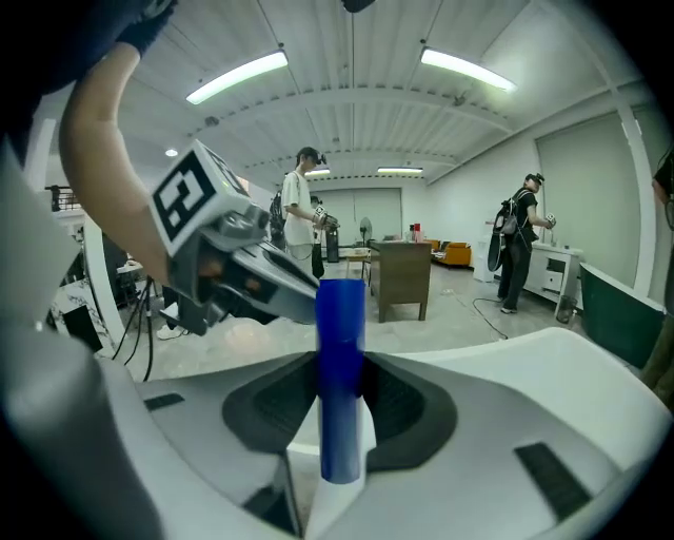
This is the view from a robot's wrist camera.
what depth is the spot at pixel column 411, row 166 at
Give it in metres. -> 3.937 metres
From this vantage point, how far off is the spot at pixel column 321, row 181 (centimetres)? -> 501.2 centimetres
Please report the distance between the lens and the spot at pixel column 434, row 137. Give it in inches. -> 99.9 inches
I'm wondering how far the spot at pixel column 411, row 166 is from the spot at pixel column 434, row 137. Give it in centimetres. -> 141.5 centimetres
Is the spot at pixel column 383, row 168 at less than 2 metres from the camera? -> no
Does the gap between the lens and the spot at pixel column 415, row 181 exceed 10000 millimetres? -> no
